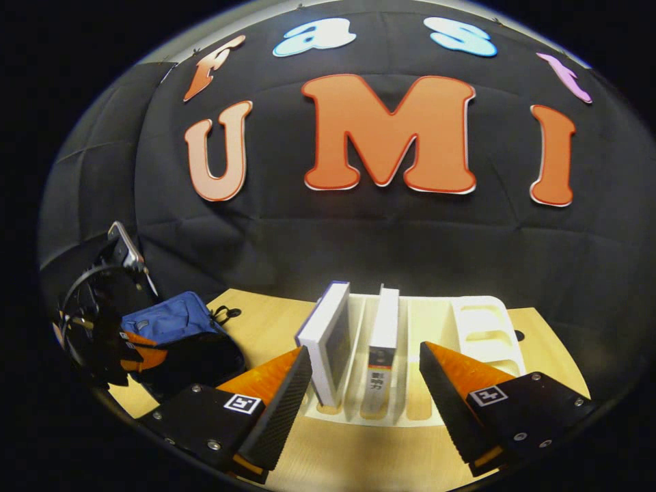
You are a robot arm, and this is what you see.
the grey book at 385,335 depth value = 22 cm.
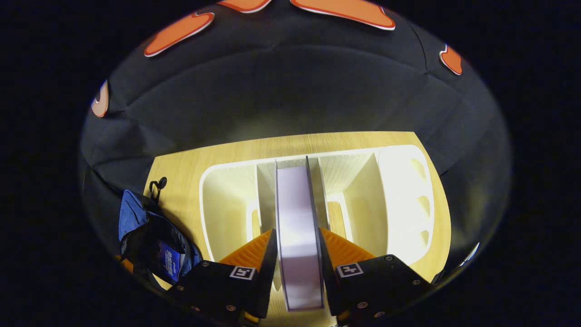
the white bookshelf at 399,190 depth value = 16 cm.
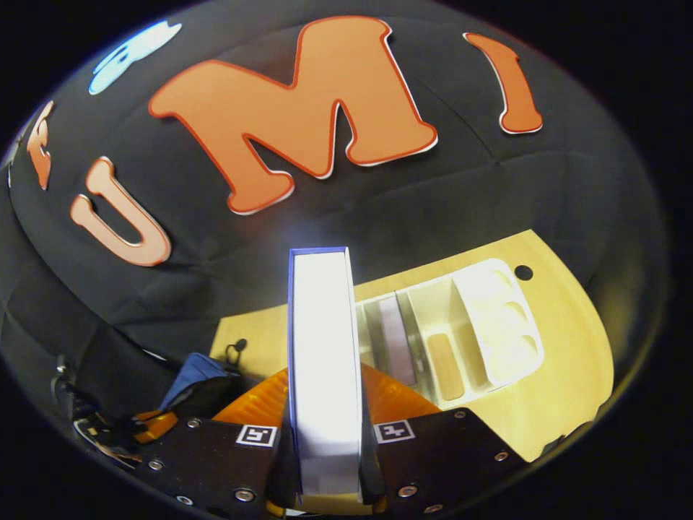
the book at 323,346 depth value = 9 cm.
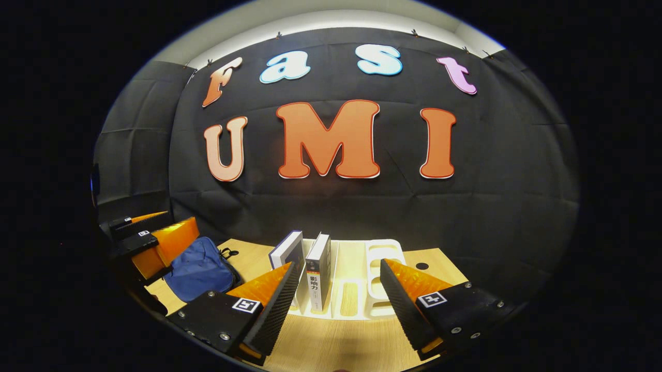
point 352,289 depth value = 45 cm.
